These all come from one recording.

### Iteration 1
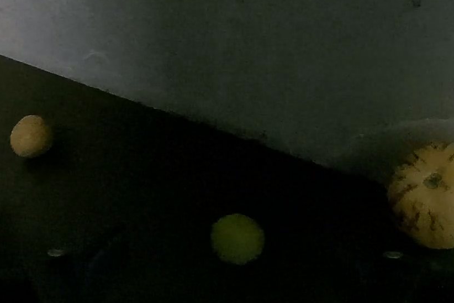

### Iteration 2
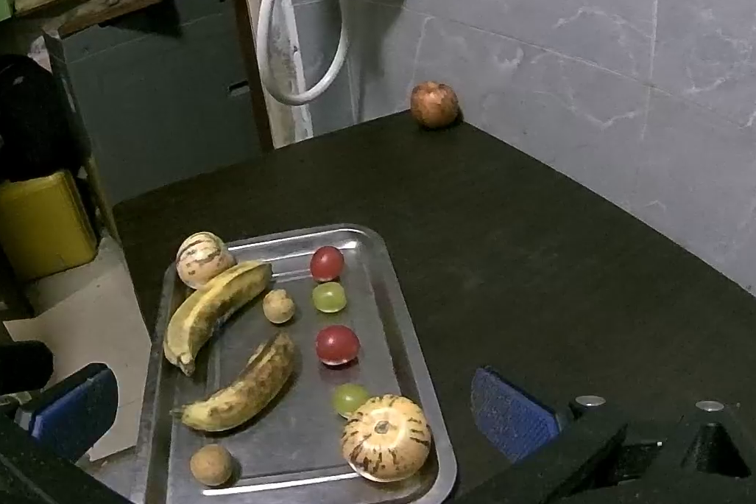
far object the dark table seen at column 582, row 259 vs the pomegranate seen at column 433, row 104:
the pomegranate
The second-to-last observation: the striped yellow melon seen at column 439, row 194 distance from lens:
7in
